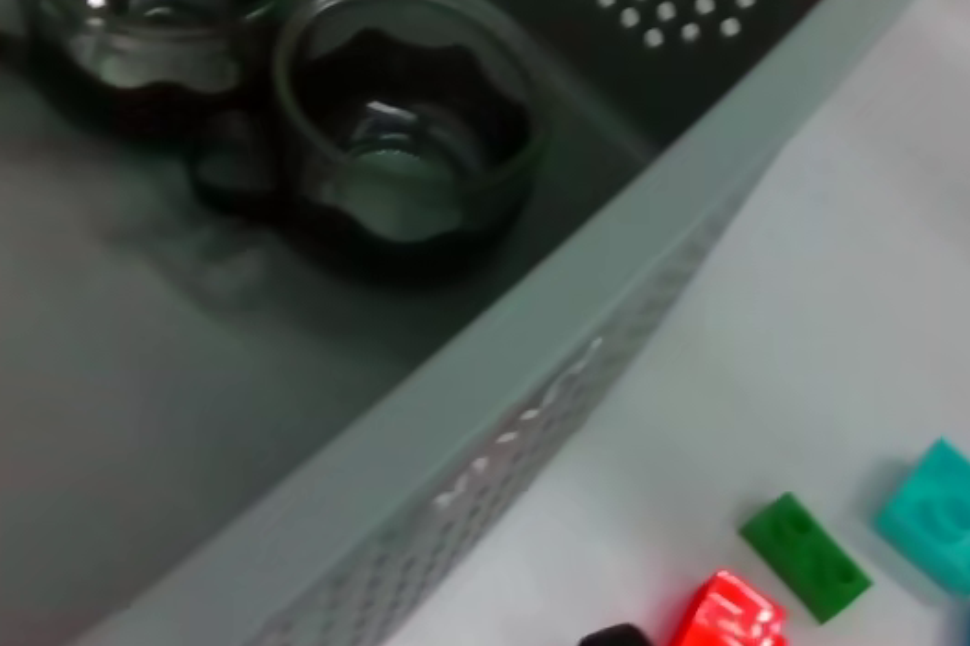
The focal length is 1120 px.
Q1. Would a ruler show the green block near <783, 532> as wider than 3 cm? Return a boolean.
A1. false

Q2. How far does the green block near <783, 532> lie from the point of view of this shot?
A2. 29.3 cm

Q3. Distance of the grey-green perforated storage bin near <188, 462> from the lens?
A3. 27.9 cm

